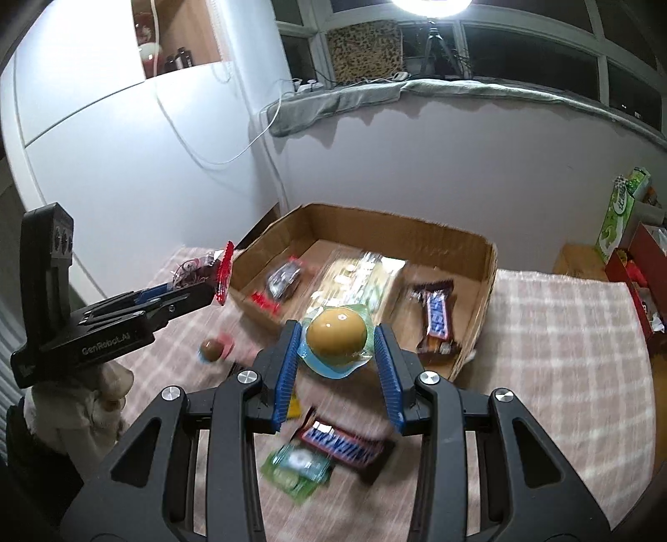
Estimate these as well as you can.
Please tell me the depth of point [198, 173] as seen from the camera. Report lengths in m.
Point [198, 173] lies at roughly 0.545 metres from the camera.

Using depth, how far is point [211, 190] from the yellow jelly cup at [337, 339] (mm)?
The estimated distance from the yellow jelly cup at [337, 339] to point [211, 190] is 624 millimetres.

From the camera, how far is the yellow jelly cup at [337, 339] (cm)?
From the lens, the yellow jelly cup at [337, 339] is about 10.6 centimetres away.

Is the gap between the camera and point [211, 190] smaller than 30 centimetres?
nope

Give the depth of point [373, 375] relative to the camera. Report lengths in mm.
Looking through the camera, point [373, 375] is about 179 millimetres away.

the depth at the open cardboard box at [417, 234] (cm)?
Looking through the camera, the open cardboard box at [417, 234] is about 27.9 centimetres away.

